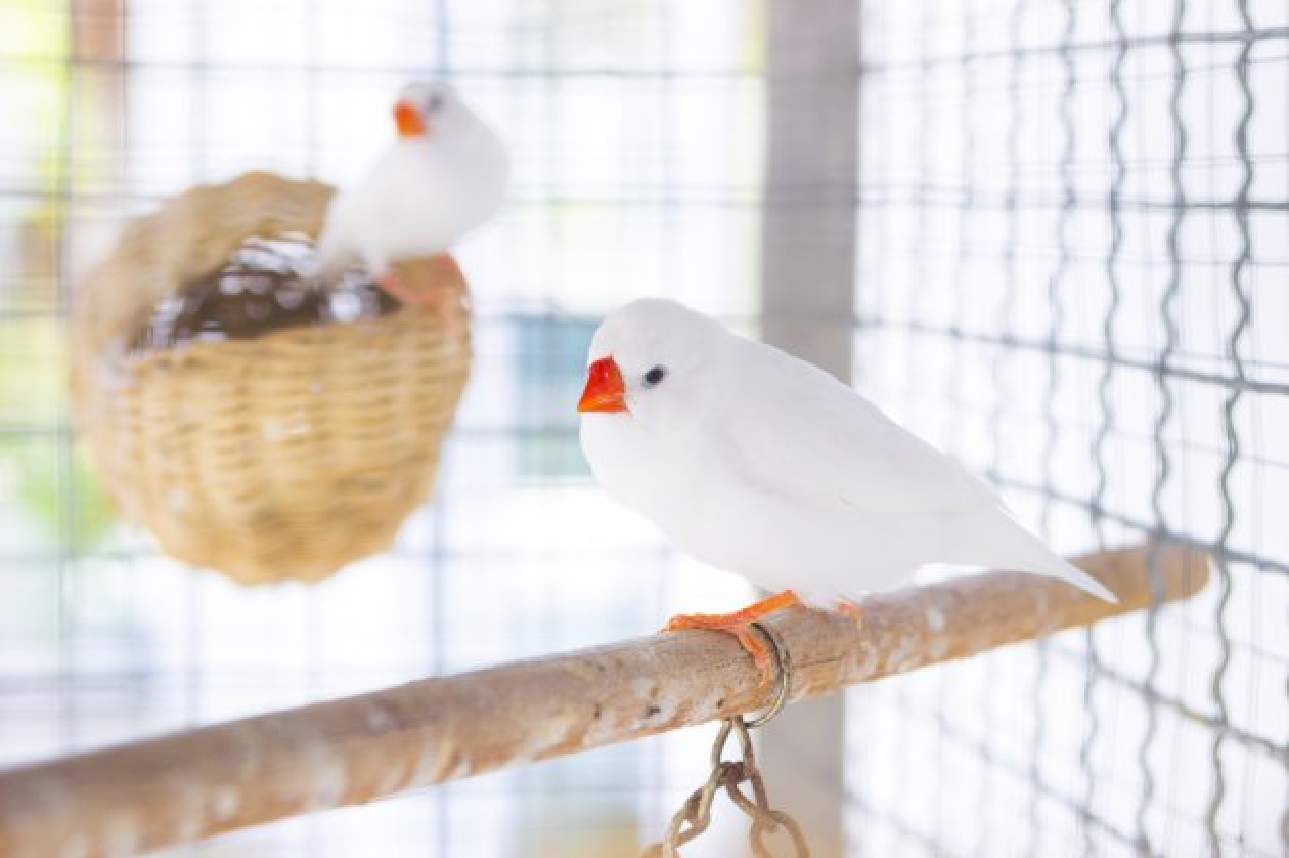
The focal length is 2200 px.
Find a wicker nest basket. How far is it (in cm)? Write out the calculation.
Location: (260, 400)
Endpoints: (97, 269), (404, 515)
Size in pixels = sqrt((404 - 97)^2 + (515 - 269)^2) = 393 px
Real size ≈ 11.0 cm
Distance from the camera = focal length * real size / size in pixels = 2200 * 11.0 / 393 = 61.6 cm
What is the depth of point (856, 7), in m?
0.779
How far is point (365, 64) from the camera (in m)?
0.777
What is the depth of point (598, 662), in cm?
48.2
